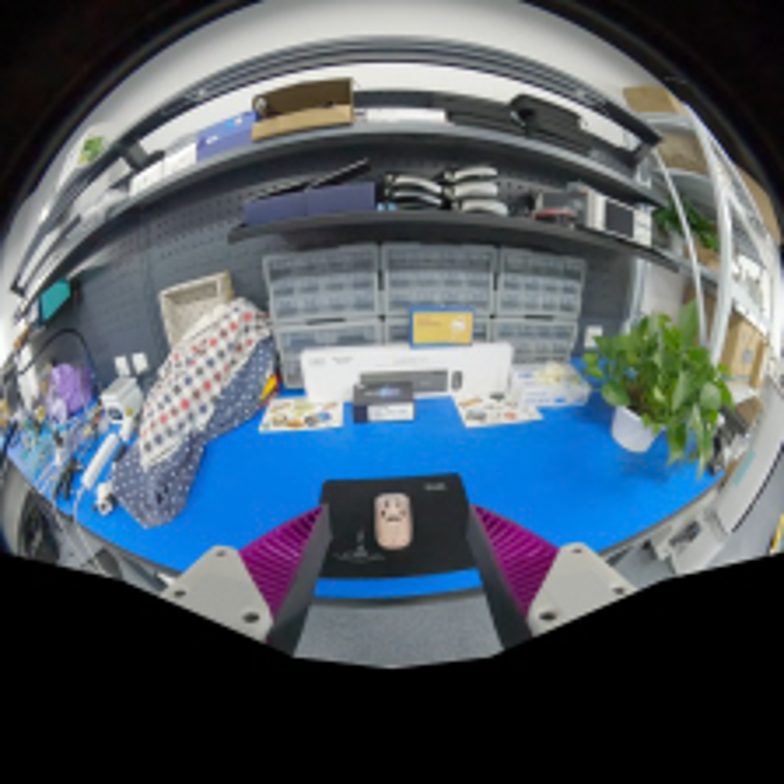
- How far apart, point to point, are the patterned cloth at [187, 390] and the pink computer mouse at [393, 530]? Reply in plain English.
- Approximately 21.6 inches.
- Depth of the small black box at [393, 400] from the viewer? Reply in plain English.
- 28.0 inches or so.
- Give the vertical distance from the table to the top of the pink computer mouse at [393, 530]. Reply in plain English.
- Its top is 1.0 inches up.
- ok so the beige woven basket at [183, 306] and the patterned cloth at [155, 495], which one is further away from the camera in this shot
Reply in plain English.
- The beige woven basket is more distant.
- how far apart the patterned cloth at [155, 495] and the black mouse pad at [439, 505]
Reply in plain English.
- About 22.6 inches, straight-line.
